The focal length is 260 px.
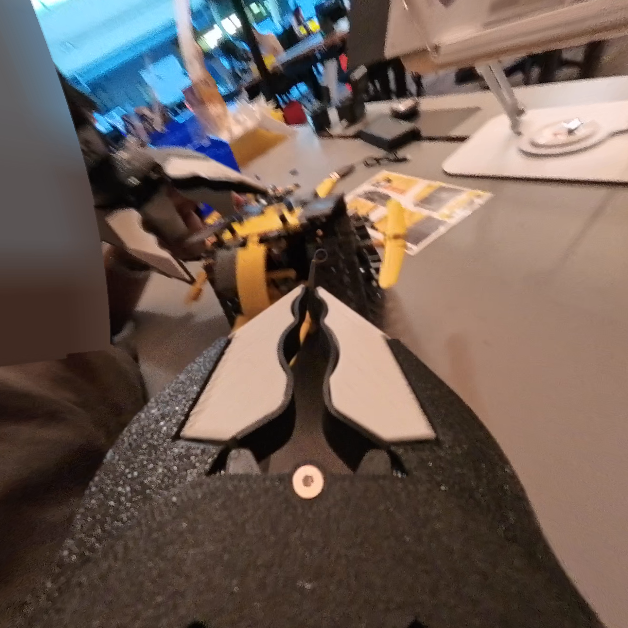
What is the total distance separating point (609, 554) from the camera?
0.13 m

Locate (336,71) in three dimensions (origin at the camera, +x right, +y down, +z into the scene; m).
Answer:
(0.255, -2.720, 2.959)

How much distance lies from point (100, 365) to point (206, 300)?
15.5 cm

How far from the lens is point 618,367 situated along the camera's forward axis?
16.9cm

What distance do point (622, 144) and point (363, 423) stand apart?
43.6 cm

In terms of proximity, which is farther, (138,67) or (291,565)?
(138,67)

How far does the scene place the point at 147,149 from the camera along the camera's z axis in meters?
0.25

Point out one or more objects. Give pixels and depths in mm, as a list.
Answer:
- model (251, 258): 193 mm

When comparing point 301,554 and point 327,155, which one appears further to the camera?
point 327,155

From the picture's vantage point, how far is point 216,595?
0.04 metres

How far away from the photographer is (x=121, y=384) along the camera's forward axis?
0.29m

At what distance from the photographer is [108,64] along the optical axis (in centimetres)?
421.2

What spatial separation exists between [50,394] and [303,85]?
5274 millimetres

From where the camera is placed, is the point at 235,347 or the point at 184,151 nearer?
the point at 235,347

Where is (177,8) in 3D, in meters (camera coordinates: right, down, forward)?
(-0.553, -1.236, 1.065)

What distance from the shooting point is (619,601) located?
117 mm

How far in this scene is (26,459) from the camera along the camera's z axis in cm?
18.7

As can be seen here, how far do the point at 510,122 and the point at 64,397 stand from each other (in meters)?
0.65
